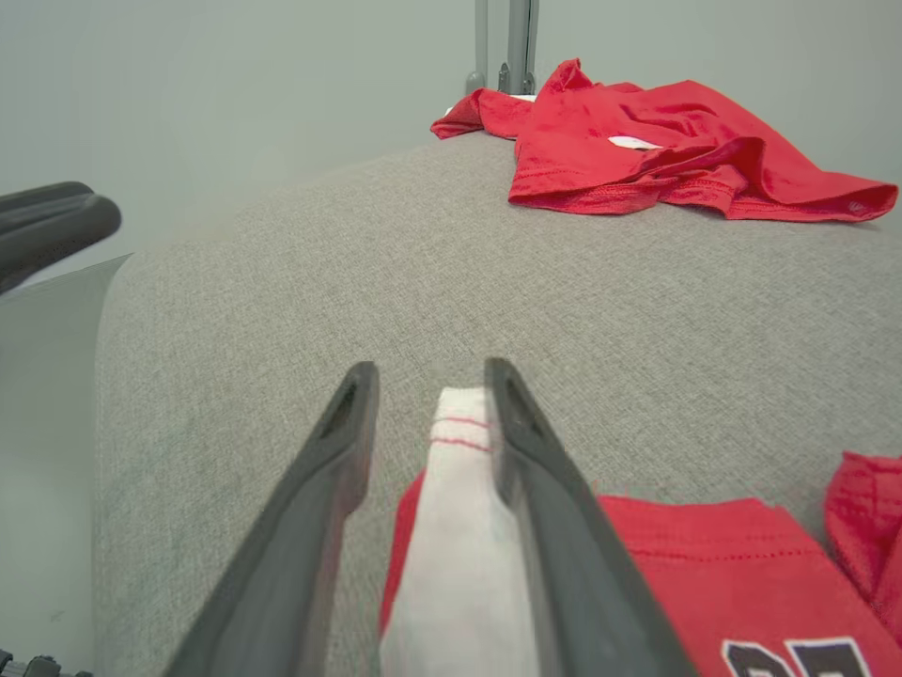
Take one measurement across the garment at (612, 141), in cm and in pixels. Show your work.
True size ≈ 35.2 cm
Edges: (443, 116), (873, 180)
Size in pixels = √((873 - 443)² + (180 - 116)²) = 435 px
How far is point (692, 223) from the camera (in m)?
0.28
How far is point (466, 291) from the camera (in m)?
0.25
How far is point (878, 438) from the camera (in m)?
0.17
